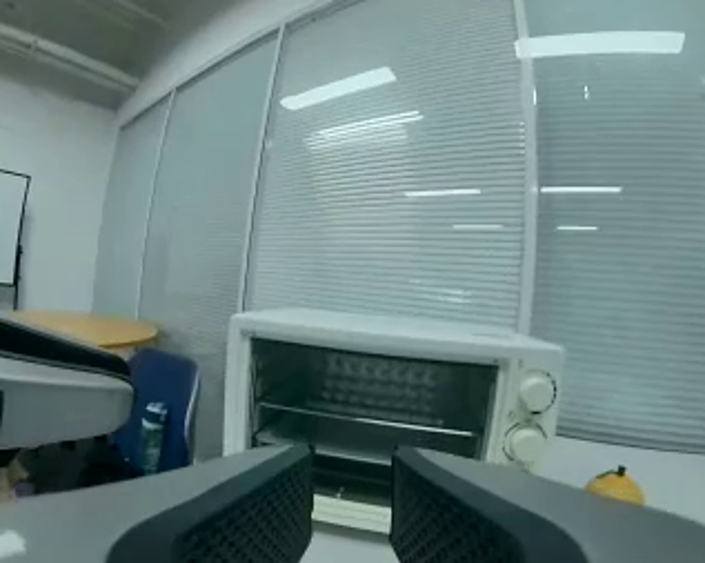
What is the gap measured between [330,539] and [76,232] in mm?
3194

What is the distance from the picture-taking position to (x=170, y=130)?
1.94m

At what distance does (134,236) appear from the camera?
2047 millimetres

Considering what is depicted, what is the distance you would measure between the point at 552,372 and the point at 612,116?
30.97 inches

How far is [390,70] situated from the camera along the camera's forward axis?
1.07m

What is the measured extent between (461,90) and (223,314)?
50.02 inches

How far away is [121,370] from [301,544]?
12.9 centimetres

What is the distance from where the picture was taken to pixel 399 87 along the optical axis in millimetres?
1047

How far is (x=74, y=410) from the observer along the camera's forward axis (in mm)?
103

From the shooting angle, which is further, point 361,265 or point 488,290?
point 361,265

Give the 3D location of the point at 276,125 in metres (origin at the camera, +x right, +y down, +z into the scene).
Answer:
(-0.323, -0.671, 1.352)

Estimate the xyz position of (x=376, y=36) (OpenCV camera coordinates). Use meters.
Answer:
(0.095, -0.934, 1.119)

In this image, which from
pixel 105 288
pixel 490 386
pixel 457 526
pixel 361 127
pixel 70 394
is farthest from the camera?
pixel 105 288

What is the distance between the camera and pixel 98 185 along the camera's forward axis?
253.3 centimetres

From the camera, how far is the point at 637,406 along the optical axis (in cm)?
63.1

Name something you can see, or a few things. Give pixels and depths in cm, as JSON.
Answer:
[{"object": "oven", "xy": [392, 381], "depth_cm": 60.8}]

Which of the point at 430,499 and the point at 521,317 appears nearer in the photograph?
the point at 430,499

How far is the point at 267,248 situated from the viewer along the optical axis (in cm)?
130.3
